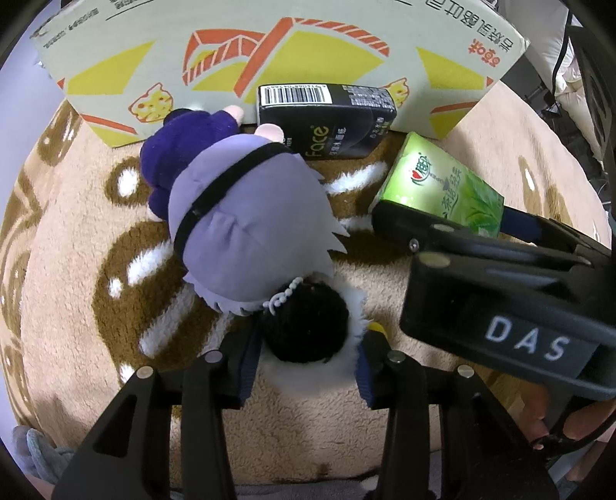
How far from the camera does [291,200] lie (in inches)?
3.05

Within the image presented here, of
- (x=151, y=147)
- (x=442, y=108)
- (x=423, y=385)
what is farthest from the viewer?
(x=442, y=108)

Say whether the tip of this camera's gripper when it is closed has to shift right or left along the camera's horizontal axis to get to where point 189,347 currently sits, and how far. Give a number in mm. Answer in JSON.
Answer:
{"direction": "left", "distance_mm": 60}

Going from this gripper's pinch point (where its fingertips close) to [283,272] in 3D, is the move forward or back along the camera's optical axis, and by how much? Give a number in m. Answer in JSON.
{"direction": "back", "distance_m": 0.048}

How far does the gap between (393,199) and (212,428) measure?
11.1 cm

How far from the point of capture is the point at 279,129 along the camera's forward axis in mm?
92

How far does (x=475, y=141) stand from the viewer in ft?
0.52

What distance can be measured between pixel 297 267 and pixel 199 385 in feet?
0.17

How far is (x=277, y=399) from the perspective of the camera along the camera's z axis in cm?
11.1

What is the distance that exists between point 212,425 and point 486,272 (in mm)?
78

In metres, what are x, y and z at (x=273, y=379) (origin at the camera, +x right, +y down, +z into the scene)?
(-0.016, 0.065, 0.108)

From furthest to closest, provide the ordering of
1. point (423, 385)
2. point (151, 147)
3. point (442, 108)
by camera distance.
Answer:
point (442, 108)
point (151, 147)
point (423, 385)

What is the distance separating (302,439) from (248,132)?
0.610 ft

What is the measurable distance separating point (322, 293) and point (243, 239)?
0.03 metres

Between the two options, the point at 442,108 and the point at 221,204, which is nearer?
the point at 221,204

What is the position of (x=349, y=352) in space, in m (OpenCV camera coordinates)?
(0.019, 0.042, 0.091)

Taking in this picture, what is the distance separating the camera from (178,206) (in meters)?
0.08

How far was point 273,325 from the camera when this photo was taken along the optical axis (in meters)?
0.09

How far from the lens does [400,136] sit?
0.460 feet

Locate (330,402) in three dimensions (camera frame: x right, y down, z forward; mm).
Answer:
(14, 85, 113)

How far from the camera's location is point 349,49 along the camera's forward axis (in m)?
0.07

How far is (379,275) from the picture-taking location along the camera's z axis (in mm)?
125

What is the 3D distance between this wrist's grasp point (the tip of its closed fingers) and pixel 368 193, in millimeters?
78

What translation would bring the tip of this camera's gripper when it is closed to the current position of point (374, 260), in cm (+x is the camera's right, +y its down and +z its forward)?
(3.8, -3.0, -0.4)

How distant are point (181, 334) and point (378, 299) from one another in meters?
0.11

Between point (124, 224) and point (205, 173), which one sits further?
point (124, 224)

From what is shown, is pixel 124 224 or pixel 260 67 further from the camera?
pixel 124 224
